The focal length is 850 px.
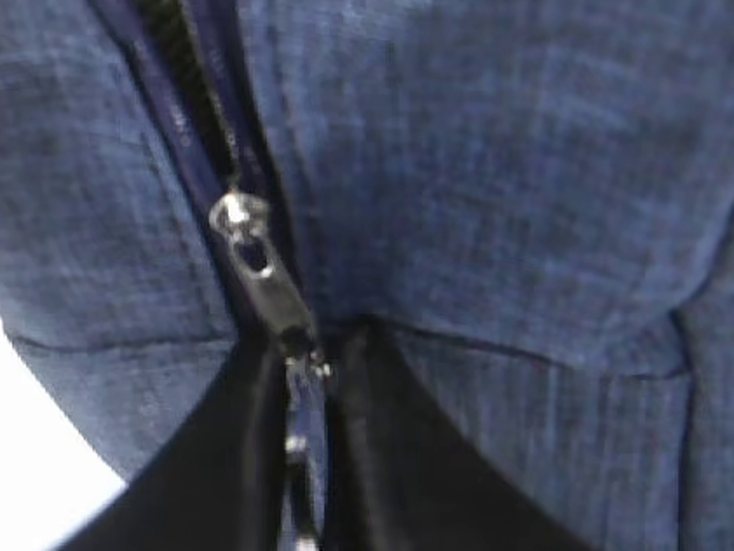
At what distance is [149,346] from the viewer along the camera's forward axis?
126mm

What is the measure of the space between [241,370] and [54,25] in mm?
44

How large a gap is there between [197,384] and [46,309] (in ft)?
0.08

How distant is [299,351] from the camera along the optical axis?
113 millimetres

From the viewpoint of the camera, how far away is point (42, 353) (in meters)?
0.13

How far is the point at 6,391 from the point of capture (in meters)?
0.23

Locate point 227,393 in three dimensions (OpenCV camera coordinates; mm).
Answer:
(-15, 13, 96)

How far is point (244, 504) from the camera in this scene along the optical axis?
7.7cm

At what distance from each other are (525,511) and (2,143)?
7.2cm

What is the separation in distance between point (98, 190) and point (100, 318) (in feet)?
0.08

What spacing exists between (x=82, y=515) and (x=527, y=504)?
0.513 feet

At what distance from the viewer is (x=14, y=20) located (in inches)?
3.52

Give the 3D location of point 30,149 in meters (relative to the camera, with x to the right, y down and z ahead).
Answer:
(-0.041, -0.015, 0.101)

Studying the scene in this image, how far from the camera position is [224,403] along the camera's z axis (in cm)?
9.3

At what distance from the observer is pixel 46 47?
0.301 ft

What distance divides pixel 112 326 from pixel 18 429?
4.72 inches

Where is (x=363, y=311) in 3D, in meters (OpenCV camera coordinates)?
(0.000, 0.005, 0.114)

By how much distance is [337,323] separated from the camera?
0.373 ft
